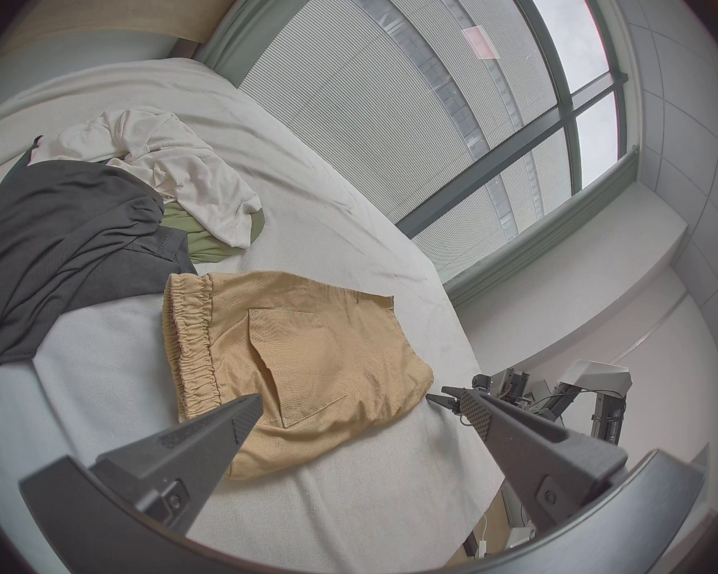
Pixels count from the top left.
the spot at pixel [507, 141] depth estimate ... 4 ft
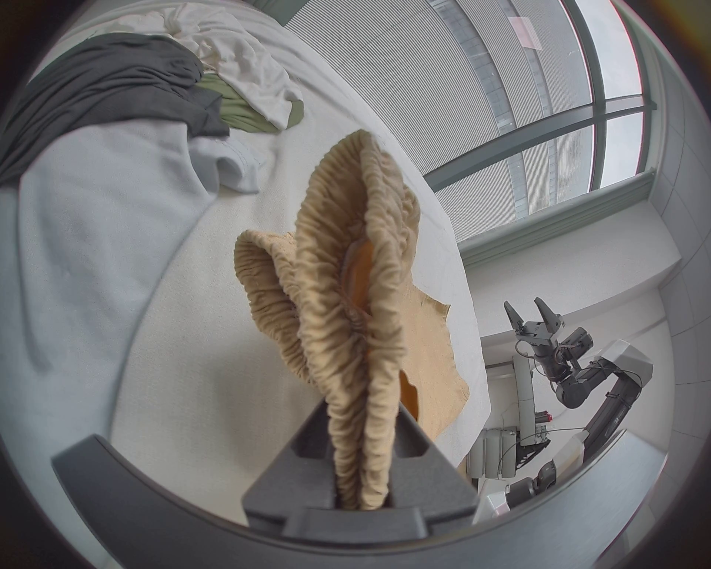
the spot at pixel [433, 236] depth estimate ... 2 ft
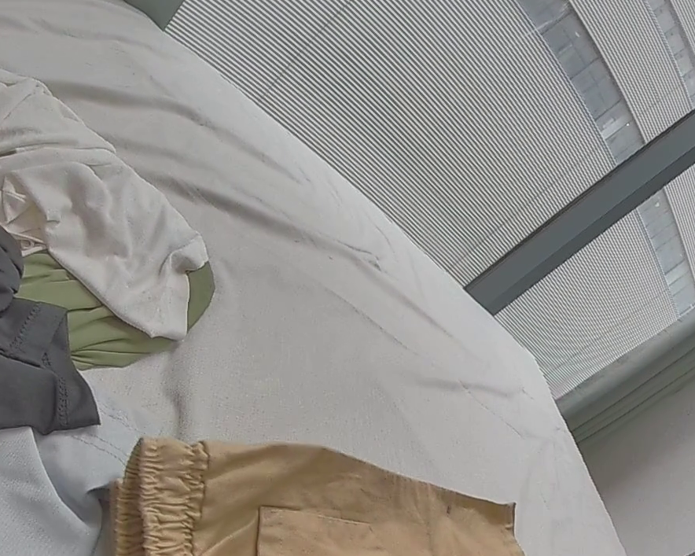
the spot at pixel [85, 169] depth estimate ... 1 ft
